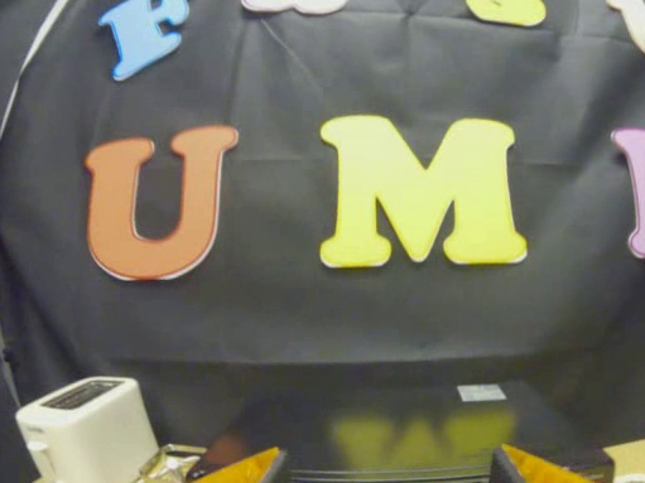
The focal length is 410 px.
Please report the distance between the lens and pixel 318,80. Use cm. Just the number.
69.2

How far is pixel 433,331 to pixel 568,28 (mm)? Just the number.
827

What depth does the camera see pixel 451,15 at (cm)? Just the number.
69.3

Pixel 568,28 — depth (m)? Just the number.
0.669

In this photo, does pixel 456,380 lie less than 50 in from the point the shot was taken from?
yes

